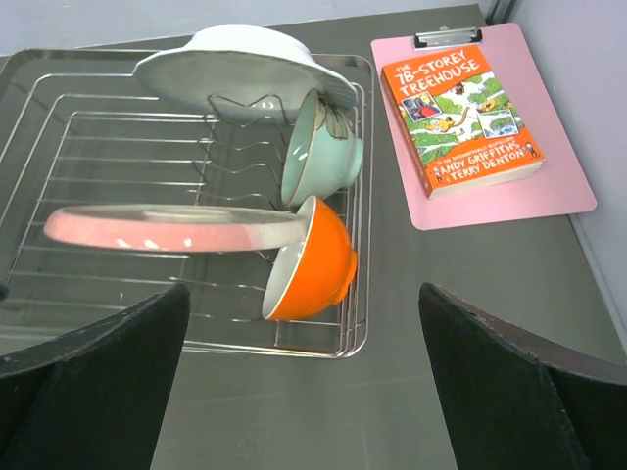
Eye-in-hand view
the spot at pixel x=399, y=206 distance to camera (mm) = 455
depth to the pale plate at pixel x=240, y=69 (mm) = 387
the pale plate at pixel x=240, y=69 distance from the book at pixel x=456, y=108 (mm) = 265
